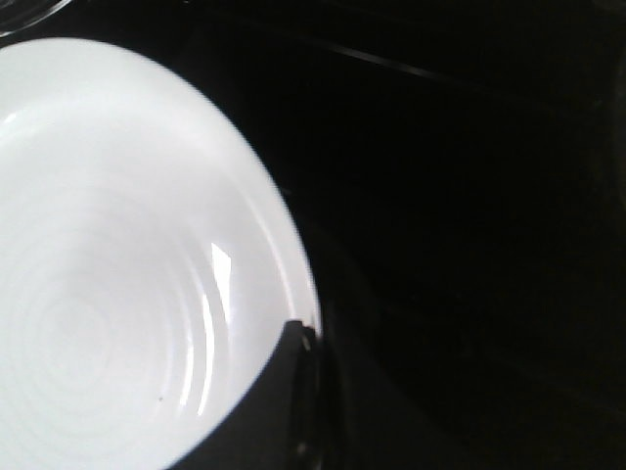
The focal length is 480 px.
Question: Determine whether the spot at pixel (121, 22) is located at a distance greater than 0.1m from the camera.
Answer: yes

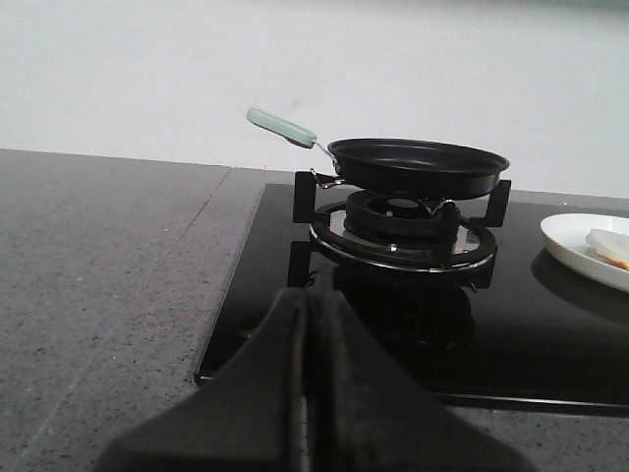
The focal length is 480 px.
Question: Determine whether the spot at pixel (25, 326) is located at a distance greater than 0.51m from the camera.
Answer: no

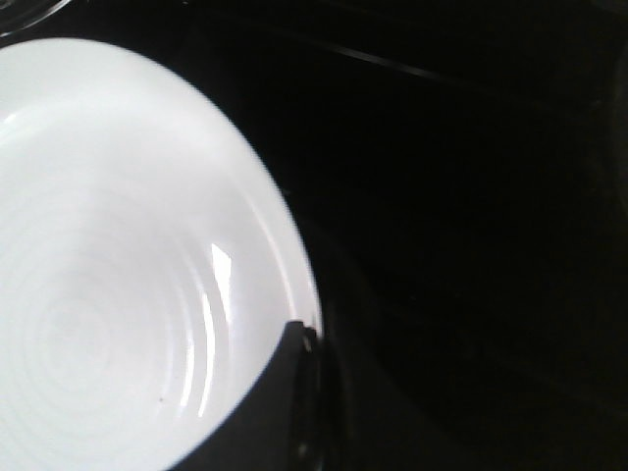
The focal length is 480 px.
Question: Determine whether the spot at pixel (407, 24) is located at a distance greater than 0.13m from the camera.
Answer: yes

